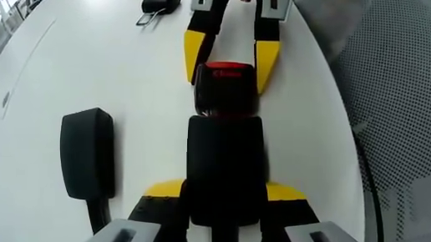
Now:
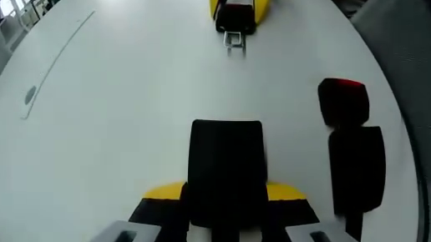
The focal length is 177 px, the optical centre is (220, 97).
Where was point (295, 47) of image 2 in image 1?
hidden
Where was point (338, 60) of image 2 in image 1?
hidden
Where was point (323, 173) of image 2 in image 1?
hidden
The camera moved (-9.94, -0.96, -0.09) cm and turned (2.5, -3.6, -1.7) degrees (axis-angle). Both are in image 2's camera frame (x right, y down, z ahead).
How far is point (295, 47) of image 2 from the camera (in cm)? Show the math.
In image 1: hidden, so can't triangulate
Depth by eye ≈ 20.6 cm
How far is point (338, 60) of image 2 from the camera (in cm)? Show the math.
In image 1: hidden, so can't triangulate
Depth by eye ≈ 19.7 cm
